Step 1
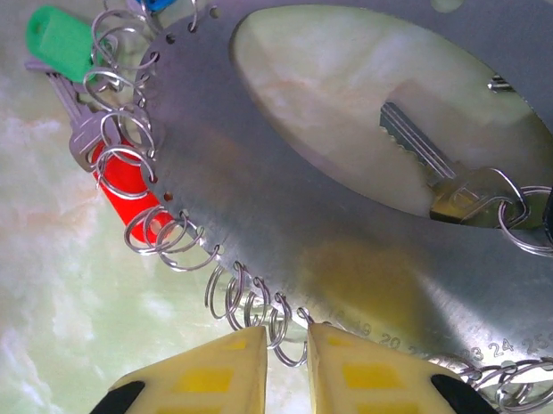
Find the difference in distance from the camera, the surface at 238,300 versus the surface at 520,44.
1.7 in.

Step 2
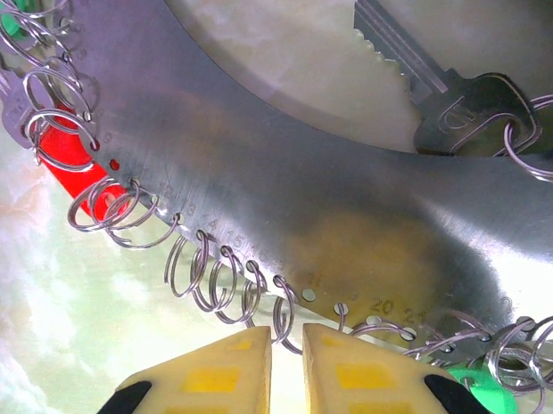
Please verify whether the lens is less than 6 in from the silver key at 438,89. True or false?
True.

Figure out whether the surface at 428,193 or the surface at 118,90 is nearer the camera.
The surface at 428,193.

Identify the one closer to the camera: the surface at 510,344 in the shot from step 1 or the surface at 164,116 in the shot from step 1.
The surface at 510,344 in the shot from step 1.

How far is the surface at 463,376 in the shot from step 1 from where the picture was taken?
4.1 in.

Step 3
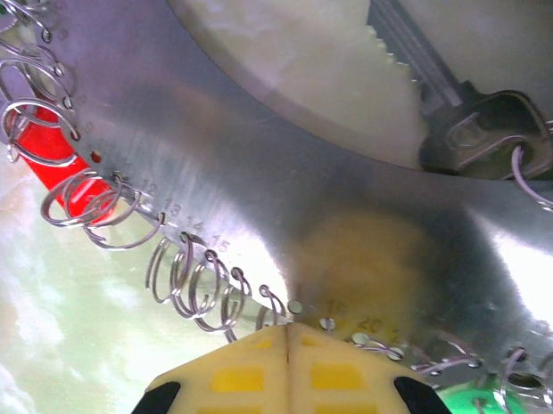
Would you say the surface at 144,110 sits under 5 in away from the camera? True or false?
True.

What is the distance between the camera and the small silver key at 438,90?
3.1 in.

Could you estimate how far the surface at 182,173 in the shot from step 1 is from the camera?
5.2 in.

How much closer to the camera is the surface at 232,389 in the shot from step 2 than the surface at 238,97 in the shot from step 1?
2.4 in.

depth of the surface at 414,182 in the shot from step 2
3.6 in.

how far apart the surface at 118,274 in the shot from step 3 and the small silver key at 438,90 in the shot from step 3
4.7 in.

